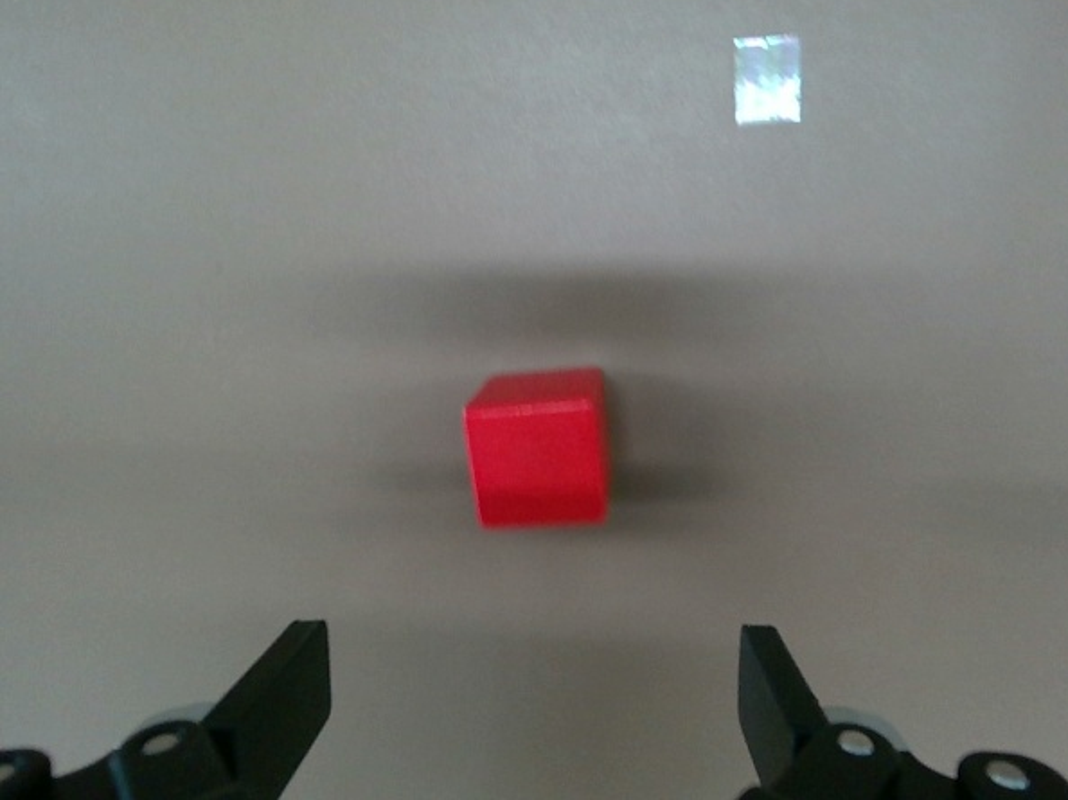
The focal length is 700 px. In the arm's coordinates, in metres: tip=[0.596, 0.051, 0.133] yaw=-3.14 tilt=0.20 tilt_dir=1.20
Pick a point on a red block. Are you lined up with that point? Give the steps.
Red block: at (533, 426)
Spot straight below the gripper: (570, 484)
Offset right in the image ~ -0.012 m
Offset up in the image ~ 0.022 m
Image right, in the arm's axes = (cos(yaw), sin(yaw)) = (cos(-3.14), sin(-3.14)) = (-1.000, -0.002)
Image up, in the arm's axes = (-sin(yaw), cos(yaw)) = (0.002, -1.000)
Move = offset right * image right + offset up * image up = -0.012 * (-1.000, -0.002) + 0.022 * (0.002, -1.000) = (0.012, -0.022) m
Target = tip + move = (0.596, 0.051) + (0.012, -0.022) = (0.608, 0.029) m
Distance to move = sqrt(0.012**2 + (-0.022)**2) = 0.025 m
Lined up (within 0.02 m)? 0.025 >= 0.02, so no
